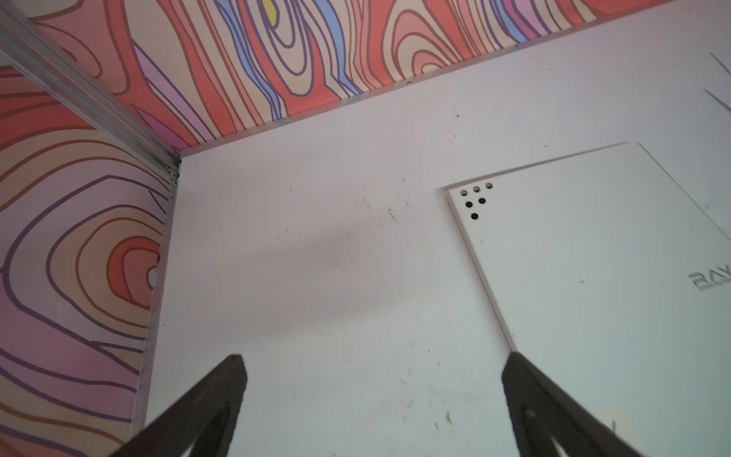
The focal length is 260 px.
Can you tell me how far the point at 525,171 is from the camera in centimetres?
31.1

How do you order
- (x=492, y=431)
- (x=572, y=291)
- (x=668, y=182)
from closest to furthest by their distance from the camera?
(x=492, y=431)
(x=572, y=291)
(x=668, y=182)

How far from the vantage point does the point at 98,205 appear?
347 millimetres

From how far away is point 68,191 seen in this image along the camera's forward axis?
31.6 cm

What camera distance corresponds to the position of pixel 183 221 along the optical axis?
0.38 metres

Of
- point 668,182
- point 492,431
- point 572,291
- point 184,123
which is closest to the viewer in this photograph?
point 492,431

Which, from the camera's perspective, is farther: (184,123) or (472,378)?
(184,123)

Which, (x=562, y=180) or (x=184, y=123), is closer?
(x=562, y=180)

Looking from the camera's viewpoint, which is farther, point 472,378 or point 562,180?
point 562,180

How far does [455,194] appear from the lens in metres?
0.30

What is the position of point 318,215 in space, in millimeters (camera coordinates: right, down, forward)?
(-61, -16, 341)

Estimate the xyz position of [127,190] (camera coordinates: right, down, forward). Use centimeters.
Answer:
(-35.5, -5.3, 39.2)

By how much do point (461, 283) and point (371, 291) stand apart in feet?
0.32

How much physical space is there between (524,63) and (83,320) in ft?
2.16

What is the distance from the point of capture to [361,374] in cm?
25.8

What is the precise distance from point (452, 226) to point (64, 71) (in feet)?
1.69

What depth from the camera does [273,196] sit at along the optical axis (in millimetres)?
368

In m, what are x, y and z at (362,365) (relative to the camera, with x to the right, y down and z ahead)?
(-0.003, 0.127, 0.261)

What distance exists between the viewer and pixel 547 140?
0.33m

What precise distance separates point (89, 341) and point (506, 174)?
515 millimetres

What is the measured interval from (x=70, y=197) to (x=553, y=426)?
0.48 metres

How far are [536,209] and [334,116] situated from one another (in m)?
0.31

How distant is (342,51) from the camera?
0.39 meters
